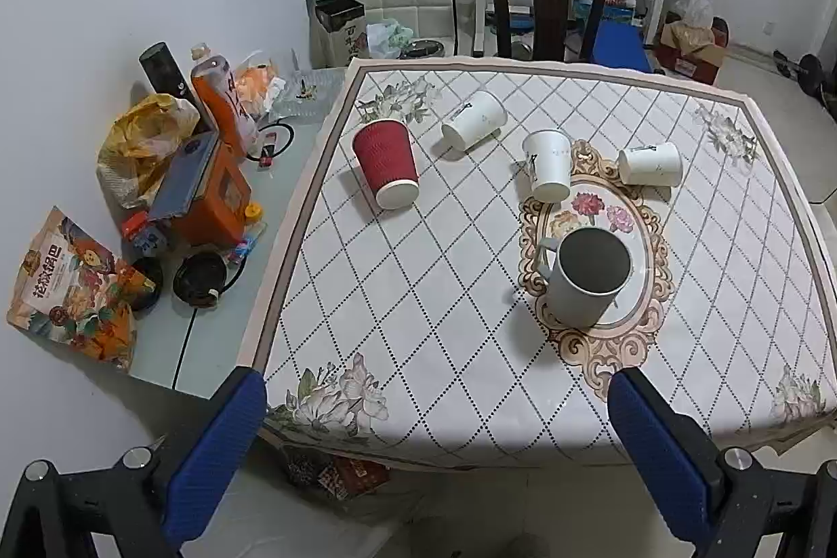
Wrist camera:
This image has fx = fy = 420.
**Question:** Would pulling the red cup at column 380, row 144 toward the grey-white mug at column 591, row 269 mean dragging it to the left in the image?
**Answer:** No

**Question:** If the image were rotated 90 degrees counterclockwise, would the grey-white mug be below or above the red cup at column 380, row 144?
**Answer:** Above

